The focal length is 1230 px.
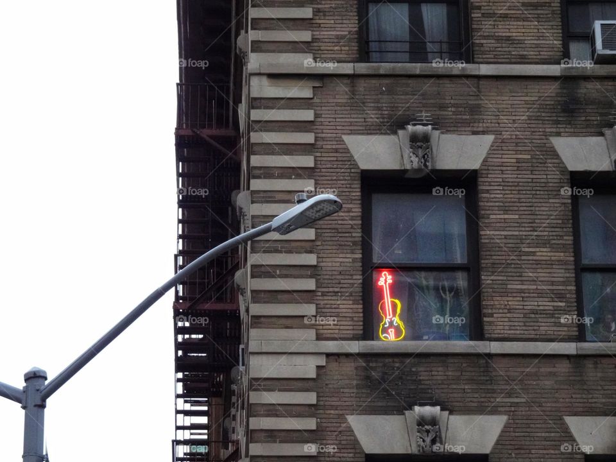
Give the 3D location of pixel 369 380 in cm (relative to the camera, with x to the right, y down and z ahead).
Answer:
(74, 181, 1491)

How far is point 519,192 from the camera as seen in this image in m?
15.9

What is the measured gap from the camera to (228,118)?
2786 centimetres

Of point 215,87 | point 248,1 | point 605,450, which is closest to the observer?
point 605,450

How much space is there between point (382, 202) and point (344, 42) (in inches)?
88.7

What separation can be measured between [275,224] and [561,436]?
184 inches

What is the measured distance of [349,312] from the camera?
15.2 m

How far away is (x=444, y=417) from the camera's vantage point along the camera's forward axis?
1469 centimetres

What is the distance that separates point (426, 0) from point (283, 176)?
11.7 ft

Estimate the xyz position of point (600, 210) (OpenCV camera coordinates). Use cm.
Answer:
(387, -27, 1625)

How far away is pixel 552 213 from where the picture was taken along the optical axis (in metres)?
15.8

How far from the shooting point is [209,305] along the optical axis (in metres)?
25.3

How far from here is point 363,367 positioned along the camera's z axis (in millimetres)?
14969

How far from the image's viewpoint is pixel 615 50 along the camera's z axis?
16.5 m

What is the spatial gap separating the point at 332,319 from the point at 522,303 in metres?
2.38

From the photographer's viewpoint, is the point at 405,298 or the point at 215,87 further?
the point at 215,87

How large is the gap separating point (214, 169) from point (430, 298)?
10658 millimetres

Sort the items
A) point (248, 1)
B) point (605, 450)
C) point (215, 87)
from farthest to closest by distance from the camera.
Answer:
point (215, 87)
point (248, 1)
point (605, 450)

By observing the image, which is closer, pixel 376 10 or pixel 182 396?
pixel 376 10

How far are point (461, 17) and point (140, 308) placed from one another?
7.27 metres

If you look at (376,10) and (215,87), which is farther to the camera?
(215,87)

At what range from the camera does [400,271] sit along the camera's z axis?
15.8 m

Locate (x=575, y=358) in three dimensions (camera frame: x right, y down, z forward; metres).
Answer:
(3.28, 1.56, 15.08)
